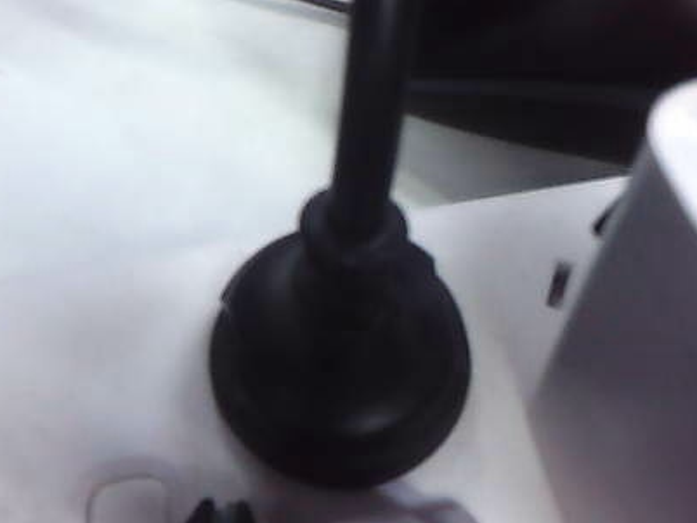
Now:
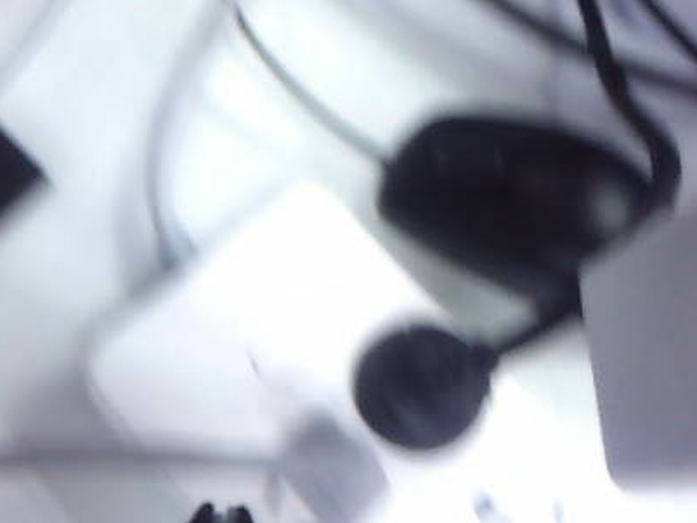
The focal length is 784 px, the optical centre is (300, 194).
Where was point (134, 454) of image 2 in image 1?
hidden
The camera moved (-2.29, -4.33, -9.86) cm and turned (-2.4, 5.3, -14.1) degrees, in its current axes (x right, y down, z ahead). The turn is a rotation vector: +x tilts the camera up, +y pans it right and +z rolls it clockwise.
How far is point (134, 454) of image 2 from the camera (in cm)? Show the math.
Match in image 1: hidden, so can't triangulate
Depth ≈ 22.9 cm
